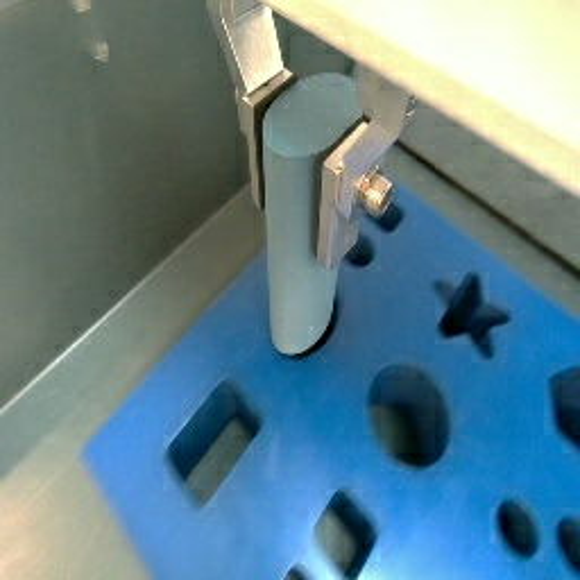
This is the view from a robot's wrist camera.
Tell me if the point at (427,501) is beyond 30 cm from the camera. No
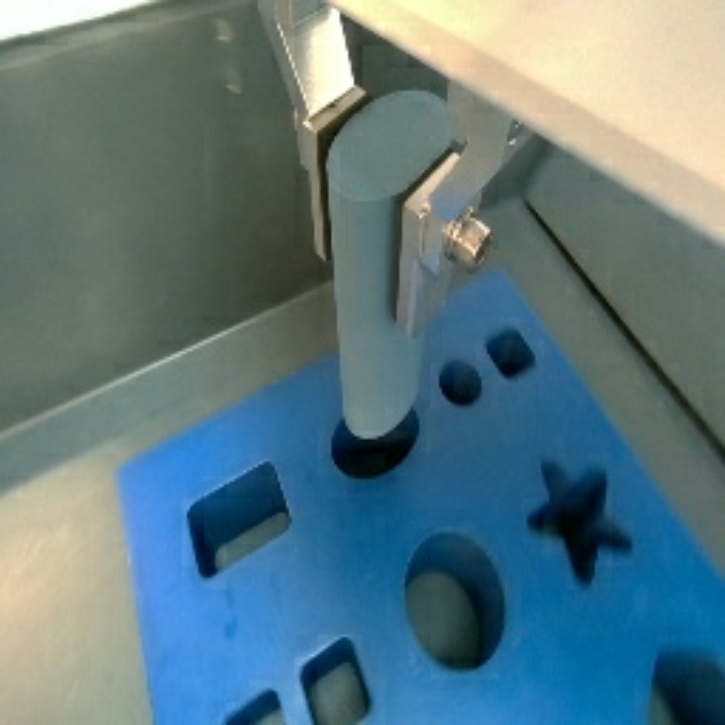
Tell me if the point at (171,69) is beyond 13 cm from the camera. Yes
